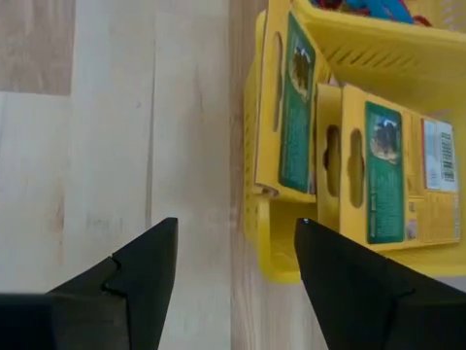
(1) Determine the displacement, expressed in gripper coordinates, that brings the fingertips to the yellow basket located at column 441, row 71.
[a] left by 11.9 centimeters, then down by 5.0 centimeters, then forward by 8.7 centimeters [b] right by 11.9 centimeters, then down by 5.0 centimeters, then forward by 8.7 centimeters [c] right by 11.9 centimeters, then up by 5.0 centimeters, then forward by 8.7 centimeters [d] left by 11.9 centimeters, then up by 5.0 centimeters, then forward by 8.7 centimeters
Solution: [c] right by 11.9 centimeters, then up by 5.0 centimeters, then forward by 8.7 centimeters
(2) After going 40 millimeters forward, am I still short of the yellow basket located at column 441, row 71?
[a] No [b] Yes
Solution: [b] Yes
